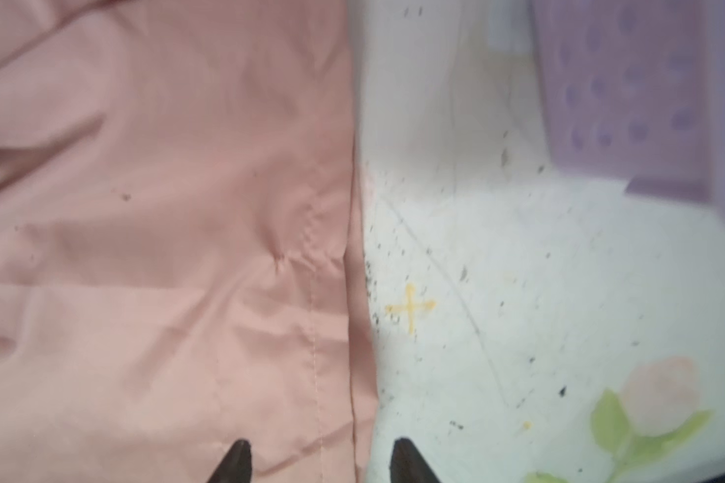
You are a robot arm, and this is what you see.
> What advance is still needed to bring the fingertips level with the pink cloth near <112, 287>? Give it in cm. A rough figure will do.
9
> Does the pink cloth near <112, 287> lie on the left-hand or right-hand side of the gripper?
left
